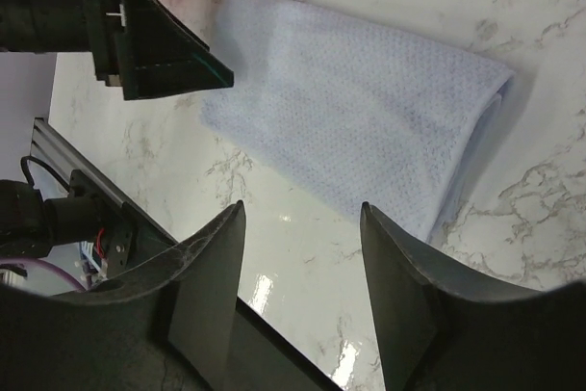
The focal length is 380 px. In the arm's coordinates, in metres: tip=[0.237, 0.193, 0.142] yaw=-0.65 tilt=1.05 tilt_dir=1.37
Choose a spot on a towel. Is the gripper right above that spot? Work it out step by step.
Towel: pixel (375, 114)
Going straight down, the gripper lands at: (417, 196)
Error right in the image ≈ -0.027 m
Error up in the image ≈ 0.056 m
Image right, in the arm's axes = (cos(yaw), sin(yaw)) = (cos(-0.65), sin(-0.65)) = (0.796, -0.605)
Image up, in the arm's axes = (-sin(yaw), cos(yaw)) = (0.605, 0.796)
Move = error right × image right + error up × image up = -0.027 × (0.796, -0.605) + 0.056 × (0.605, 0.796) = (0.012, 0.061) m
Target = tip + move = (0.237, 0.193) + (0.012, 0.061) = (0.249, 0.254) m
Distance to move = √(0.012² + 0.061²) = 0.062 m
Lined up (within 0.02 m)? 0.062 ≥ 0.02, so no
